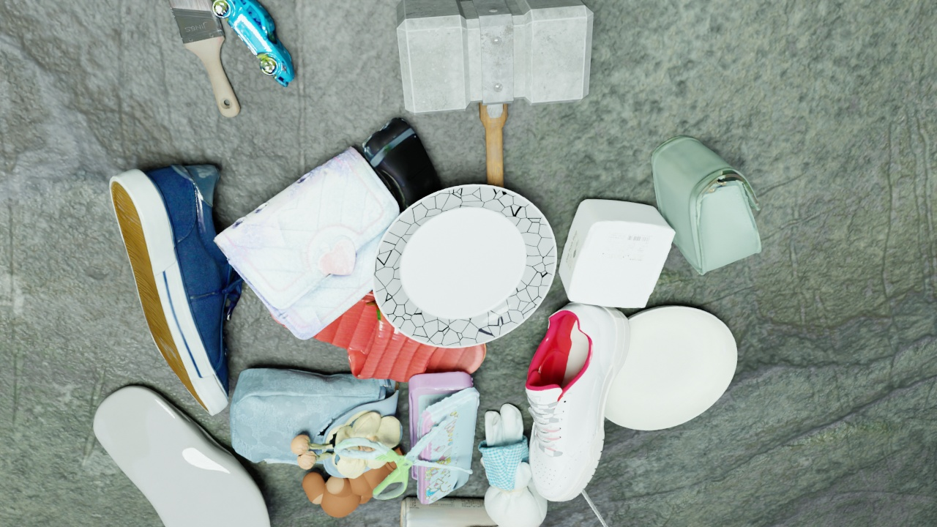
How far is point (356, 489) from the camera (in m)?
0.819
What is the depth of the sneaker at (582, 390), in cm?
75.0
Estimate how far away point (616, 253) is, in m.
0.690
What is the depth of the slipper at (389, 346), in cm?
73.7
